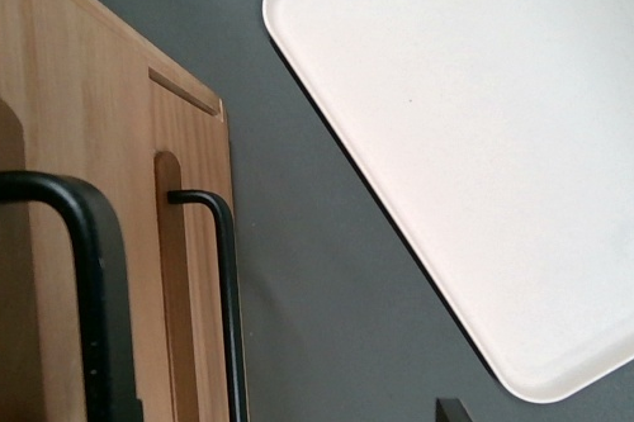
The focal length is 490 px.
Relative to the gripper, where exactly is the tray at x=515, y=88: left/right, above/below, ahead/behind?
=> 6.1 inches to the right, 5.4 inches up, 8.7 inches forward.
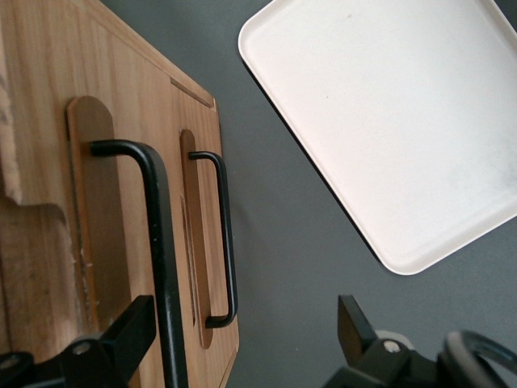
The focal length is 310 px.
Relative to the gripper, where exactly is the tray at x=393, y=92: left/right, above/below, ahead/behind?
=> 6.7 inches to the right, 5.8 inches up, 9.7 inches forward.
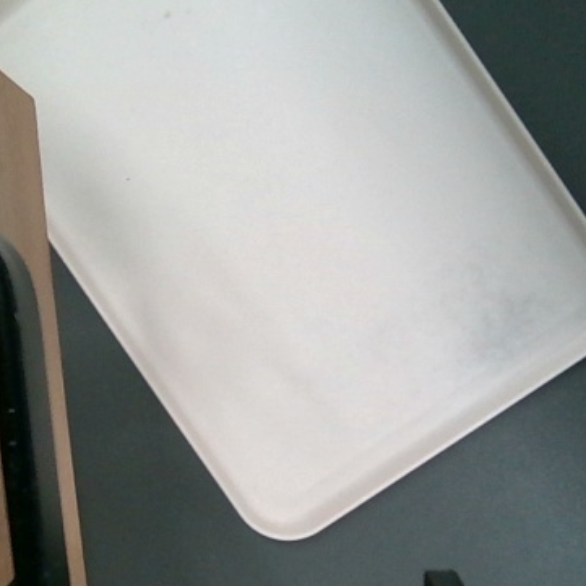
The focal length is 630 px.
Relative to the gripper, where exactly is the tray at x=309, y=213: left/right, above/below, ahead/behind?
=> 1.2 inches to the right, 4.6 inches up, 9.4 inches forward.
